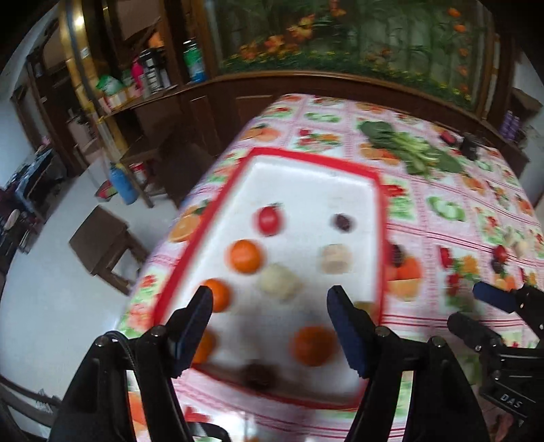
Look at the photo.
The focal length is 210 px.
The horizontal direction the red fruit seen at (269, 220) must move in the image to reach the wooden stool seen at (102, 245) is left.
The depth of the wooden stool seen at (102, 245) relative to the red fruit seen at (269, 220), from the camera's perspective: farther.
